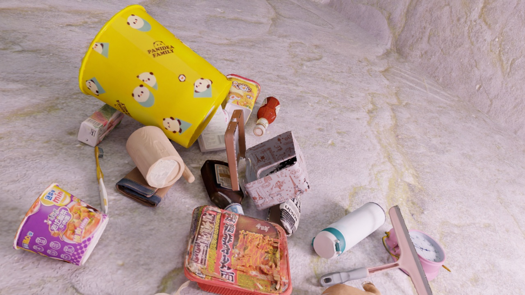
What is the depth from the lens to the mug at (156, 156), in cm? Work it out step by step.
Edge pixels: (136, 130), (173, 184)
True size across the view: about 13.4 cm
Apparent size = sqrt((173 - 136)^2 + (184 - 130)^2) = 65 px
Focal length: about 380 px
Depth = focal length * true size / apparent size = 380 * 13.4 / 65 = 78.3 cm
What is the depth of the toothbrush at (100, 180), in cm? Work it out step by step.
Edge pixels: (96, 146), (105, 214)
True size across the view: about 13.6 cm
Apparent size = sqrt((105 - 96)^2 + (214 - 146)^2) = 69 px
Depth = focal length * true size / apparent size = 380 * 13.6 / 69 = 74.9 cm
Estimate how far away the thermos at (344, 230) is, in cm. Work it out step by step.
Edge pixels: (315, 252), (383, 209)
True size across the view: about 18.2 cm
Apparent size = sqrt((383 - 315)^2 + (252 - 209)^2) = 80 px
Depth = focal length * true size / apparent size = 380 * 18.2 / 80 = 86.5 cm
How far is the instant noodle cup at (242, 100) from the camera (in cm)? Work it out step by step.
Edge pixels: (245, 77), (229, 118)
True size across the view: about 12.9 cm
Apparent size = sqrt((245 - 229)^2 + (118 - 77)^2) = 44 px
Depth = focal length * true size / apparent size = 380 * 12.9 / 44 = 111.4 cm
